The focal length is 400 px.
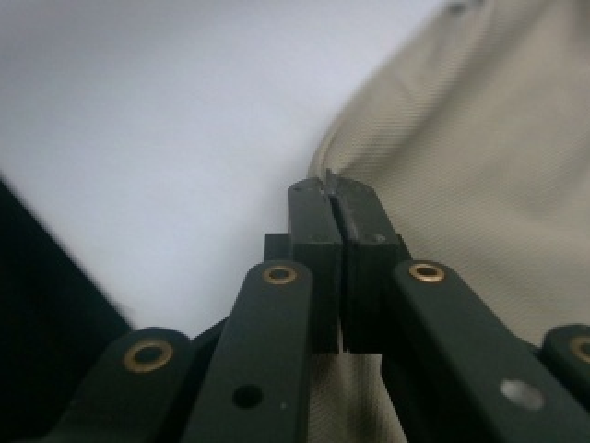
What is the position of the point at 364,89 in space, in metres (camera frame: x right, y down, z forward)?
(0.028, -0.053, 0.160)

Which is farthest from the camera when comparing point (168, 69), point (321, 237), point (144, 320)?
point (168, 69)

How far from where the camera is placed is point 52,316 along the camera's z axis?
0.409 ft

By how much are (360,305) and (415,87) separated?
10.8 cm

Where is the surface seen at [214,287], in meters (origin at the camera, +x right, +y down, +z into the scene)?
(-0.025, 0.020, 0.125)

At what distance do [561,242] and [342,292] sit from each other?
0.100 m

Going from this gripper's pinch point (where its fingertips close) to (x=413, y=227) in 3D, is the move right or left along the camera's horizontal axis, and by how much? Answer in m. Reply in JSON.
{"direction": "right", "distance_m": 0.032}

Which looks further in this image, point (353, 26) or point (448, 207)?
point (353, 26)

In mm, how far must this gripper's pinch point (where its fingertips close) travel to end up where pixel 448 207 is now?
56

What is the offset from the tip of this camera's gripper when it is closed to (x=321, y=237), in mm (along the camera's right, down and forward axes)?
(-4, -3, -29)

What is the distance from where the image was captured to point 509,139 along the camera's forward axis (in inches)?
6.37

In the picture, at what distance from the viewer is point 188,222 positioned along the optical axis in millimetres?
141

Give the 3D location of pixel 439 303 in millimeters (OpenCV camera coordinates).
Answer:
(24, 13, 65)

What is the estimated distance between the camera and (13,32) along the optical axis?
0.576 ft

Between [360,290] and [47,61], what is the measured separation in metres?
0.169

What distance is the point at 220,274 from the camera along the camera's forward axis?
0.128 m

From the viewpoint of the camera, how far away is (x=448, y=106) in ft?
0.532

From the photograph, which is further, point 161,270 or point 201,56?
point 201,56

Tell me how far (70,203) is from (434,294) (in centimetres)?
12.8

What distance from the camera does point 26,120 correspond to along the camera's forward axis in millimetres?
158

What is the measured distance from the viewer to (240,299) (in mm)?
67

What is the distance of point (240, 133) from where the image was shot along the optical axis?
156 millimetres

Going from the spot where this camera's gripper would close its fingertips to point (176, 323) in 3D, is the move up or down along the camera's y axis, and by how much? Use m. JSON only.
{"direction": "down", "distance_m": 0.023}

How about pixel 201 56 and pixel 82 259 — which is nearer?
pixel 82 259

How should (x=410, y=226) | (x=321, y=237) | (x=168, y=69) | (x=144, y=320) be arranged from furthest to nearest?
(x=168, y=69) → (x=410, y=226) → (x=144, y=320) → (x=321, y=237)

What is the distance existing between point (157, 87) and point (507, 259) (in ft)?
0.485

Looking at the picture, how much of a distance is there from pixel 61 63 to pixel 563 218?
0.689ft
